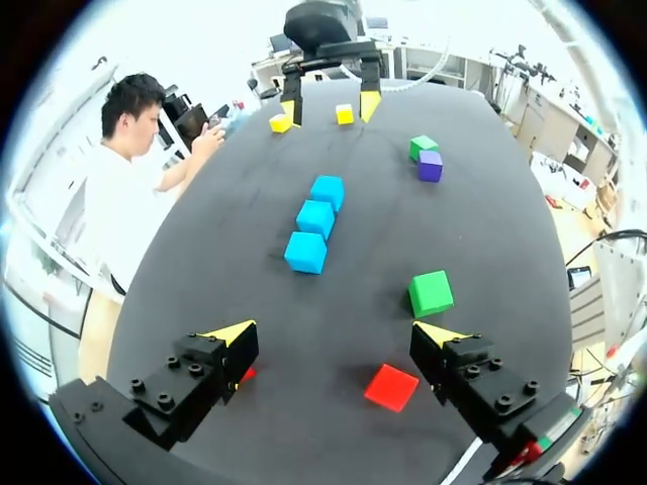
### Please determine whether the spot at pixel (308, 424) is closer to the camera than the spot at pixel (314, 203). (yes/no)
Yes

### Please determine whether the spot at pixel (427, 390) is closer to the camera than the spot at pixel (189, 100). (yes/no)
Yes

### Please determine whether the spot at pixel (279, 228) is closer to the camera than the spot at pixel (411, 245). (yes/no)
No

